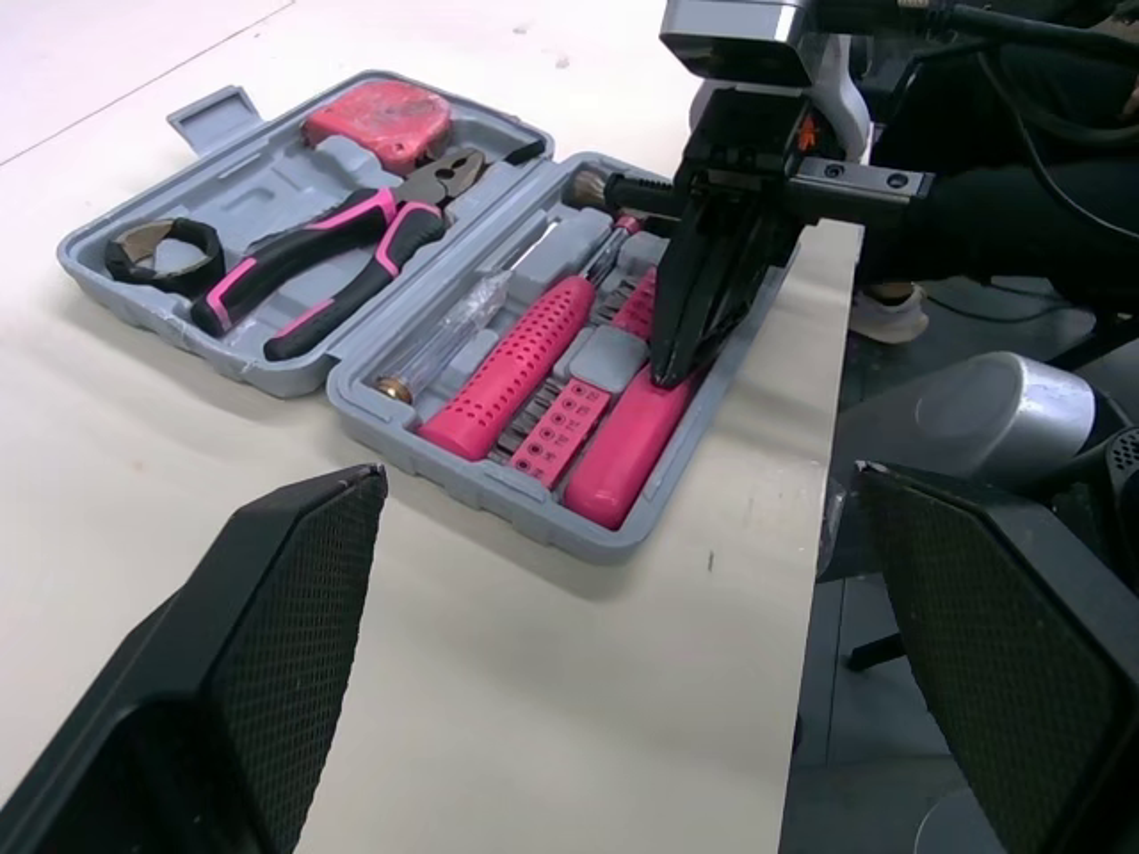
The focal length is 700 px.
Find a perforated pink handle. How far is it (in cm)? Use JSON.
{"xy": [508, 365], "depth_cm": 25.1}
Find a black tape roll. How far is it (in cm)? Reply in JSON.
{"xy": [159, 253], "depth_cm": 27.5}
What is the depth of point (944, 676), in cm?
8.0
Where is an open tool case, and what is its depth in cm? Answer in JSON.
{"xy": [481, 488], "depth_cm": 21.6}
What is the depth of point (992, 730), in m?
0.071
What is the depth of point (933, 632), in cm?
8.3
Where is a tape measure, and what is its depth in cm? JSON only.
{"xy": [383, 125], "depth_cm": 33.9}
